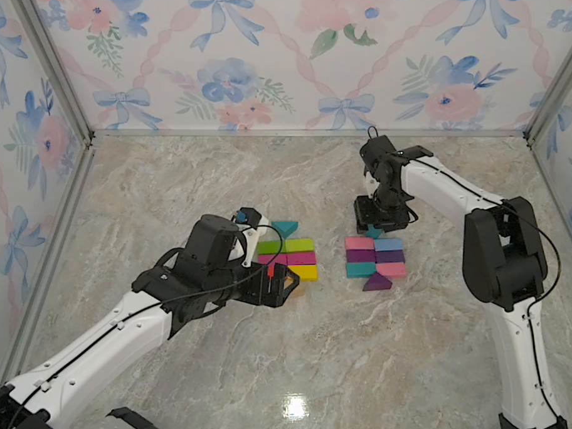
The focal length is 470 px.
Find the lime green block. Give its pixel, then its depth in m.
(294, 245), 1.015 m
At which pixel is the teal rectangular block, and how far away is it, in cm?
(354, 270), 98.6 cm
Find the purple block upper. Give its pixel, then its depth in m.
(354, 255), 0.998 m
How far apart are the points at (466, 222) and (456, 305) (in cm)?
38.3
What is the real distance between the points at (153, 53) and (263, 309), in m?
0.63
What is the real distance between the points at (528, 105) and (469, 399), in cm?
75.9
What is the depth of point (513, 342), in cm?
63.5
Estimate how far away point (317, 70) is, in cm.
112.6
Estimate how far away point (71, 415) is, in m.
0.45
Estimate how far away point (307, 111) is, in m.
1.23
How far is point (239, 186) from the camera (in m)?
1.12
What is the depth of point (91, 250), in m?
1.01
